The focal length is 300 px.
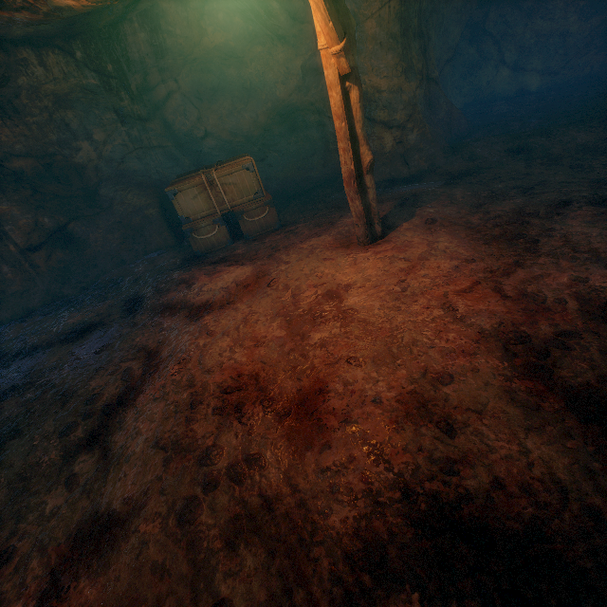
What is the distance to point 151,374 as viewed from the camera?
408 centimetres

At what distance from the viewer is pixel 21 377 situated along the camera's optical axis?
506 cm

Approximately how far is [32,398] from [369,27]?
9.46m

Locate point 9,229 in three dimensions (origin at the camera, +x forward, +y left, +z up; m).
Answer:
(7.60, 7.35, 1.86)

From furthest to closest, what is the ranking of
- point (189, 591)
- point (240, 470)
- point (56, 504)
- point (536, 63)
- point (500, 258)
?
point (536, 63) > point (500, 258) > point (56, 504) > point (240, 470) > point (189, 591)

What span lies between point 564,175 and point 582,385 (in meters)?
5.01

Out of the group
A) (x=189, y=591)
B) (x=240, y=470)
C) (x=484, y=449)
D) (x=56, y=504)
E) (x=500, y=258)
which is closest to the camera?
(x=189, y=591)

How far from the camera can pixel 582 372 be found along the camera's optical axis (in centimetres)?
251

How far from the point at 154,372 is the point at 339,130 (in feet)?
14.2

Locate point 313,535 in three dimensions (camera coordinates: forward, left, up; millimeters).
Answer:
(2035, -67, -1555)

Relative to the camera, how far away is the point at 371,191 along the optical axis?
5027mm

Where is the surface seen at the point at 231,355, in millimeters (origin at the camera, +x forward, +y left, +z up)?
(3805, 898, -648)

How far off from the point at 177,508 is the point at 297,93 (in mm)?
10184

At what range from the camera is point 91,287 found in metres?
8.31

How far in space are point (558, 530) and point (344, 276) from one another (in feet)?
11.5

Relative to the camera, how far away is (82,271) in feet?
29.0

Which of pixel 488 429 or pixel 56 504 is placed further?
pixel 56 504

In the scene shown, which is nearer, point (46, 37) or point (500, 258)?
point (500, 258)

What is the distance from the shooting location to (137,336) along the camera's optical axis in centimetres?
516

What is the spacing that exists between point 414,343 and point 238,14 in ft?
30.1

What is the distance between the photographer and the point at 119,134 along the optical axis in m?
9.14

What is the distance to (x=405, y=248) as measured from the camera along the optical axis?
495cm
